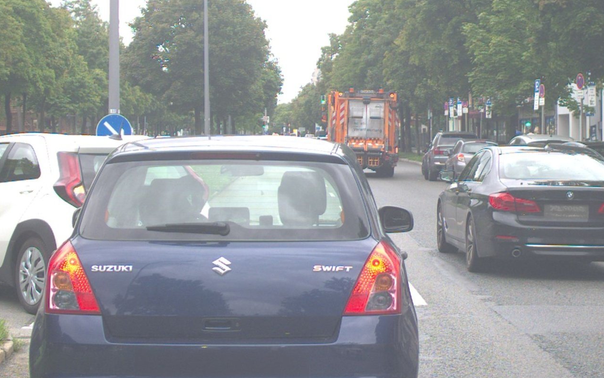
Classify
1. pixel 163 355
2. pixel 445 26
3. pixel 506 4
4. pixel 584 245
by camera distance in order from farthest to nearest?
pixel 445 26, pixel 506 4, pixel 584 245, pixel 163 355

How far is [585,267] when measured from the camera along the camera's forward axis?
17036mm

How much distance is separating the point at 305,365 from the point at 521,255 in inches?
409

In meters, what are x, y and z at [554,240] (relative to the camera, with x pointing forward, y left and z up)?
(16.64, -2.58, -0.52)

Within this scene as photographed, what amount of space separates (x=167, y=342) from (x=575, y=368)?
4.71 m

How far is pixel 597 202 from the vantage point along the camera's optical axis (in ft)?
54.7

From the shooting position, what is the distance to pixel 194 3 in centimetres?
7694

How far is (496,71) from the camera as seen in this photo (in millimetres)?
54414

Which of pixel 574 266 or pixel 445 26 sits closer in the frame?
pixel 574 266

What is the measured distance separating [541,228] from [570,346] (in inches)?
189

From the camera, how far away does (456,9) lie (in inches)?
2420

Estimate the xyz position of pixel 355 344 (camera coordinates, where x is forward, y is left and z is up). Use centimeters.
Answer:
(675, -22, -64)

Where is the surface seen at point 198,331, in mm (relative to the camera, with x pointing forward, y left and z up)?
(6682, 424, -580)

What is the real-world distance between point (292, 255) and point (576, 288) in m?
10.1

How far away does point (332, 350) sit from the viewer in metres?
6.71

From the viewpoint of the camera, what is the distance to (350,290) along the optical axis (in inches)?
266

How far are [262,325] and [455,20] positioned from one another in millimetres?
56441

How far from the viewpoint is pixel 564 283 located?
56.3 feet

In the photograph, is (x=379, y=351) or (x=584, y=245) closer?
(x=379, y=351)

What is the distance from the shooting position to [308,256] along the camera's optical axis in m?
6.69

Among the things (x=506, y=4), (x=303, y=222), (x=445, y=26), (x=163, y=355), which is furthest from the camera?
(x=445, y=26)

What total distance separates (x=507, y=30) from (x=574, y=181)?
37827 millimetres

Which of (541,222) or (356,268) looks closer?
(356,268)
